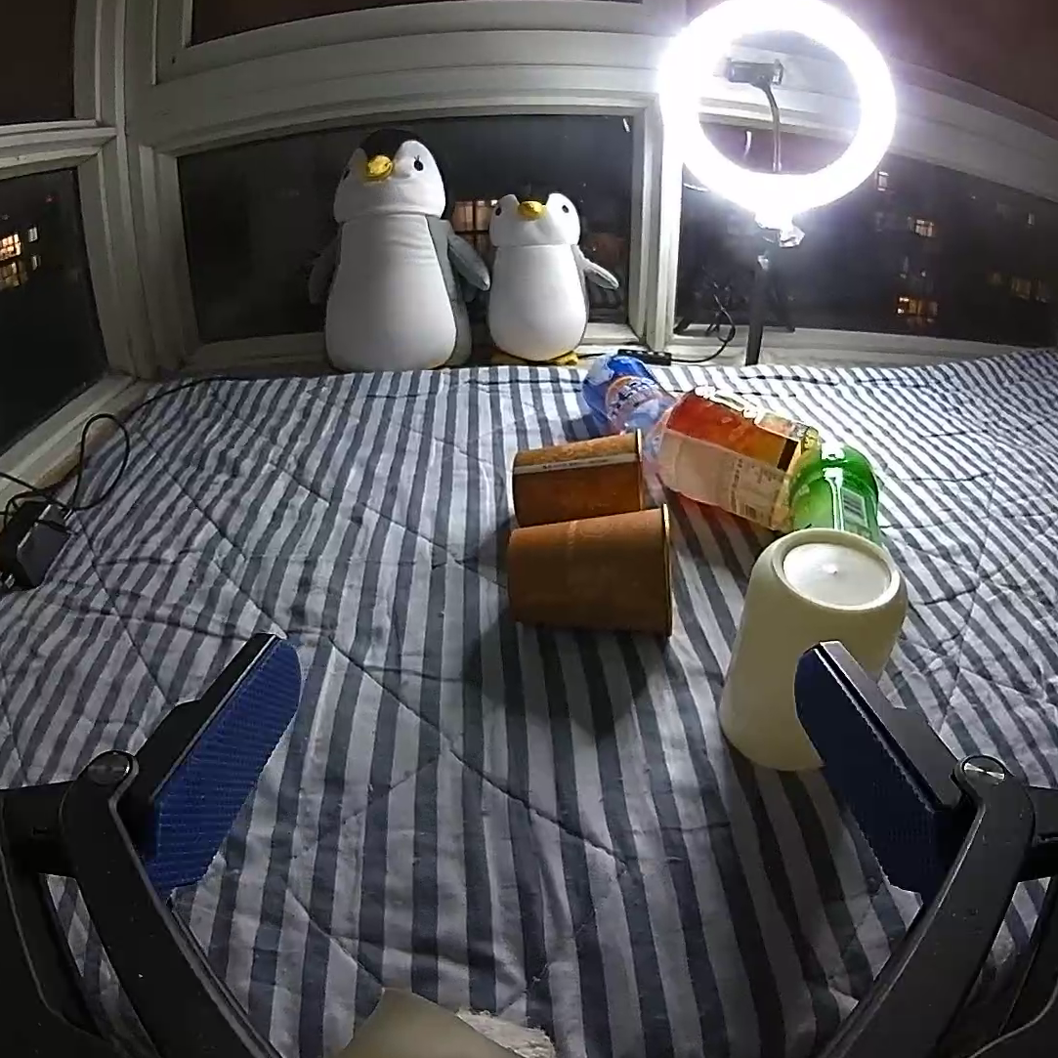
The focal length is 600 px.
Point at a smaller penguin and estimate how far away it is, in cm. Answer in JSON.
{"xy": [536, 309], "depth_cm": 70.4}
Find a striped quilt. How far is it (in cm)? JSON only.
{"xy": [498, 816], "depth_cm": 23.2}
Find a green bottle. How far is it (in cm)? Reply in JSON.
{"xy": [835, 489], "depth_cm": 35.9}
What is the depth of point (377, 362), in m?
0.684
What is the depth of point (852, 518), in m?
0.330
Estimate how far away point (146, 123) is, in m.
0.595
